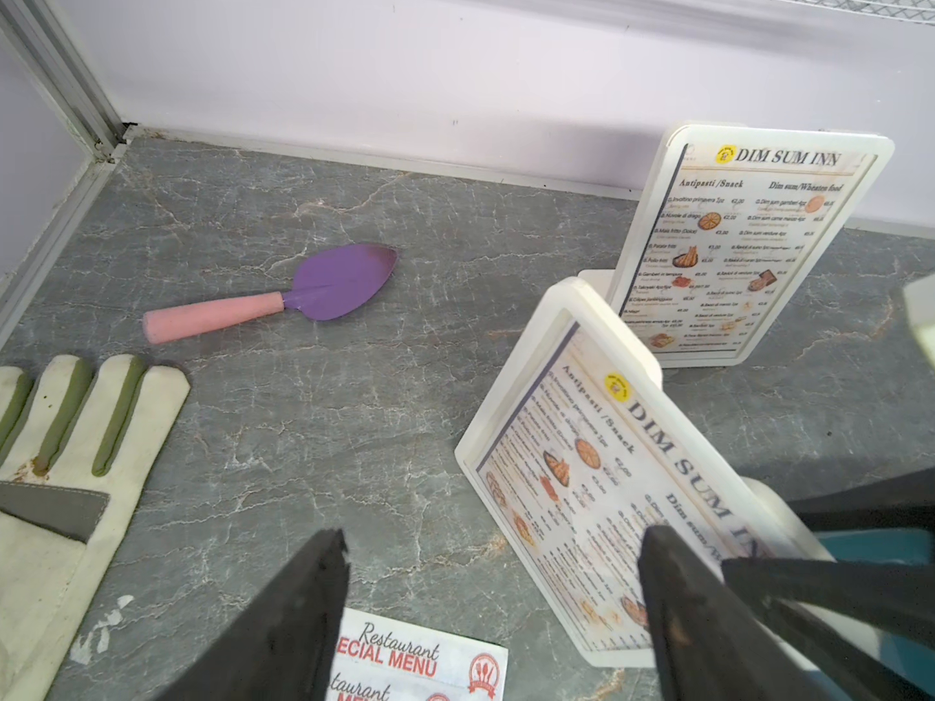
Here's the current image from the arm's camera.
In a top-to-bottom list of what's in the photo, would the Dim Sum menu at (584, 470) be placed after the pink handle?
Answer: yes
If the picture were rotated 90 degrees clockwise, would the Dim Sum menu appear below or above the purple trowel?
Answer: below
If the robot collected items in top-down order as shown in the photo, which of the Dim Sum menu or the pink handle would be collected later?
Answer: the Dim Sum menu
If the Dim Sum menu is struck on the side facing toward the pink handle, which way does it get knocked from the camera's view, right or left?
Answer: right
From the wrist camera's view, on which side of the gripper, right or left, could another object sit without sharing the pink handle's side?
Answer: right
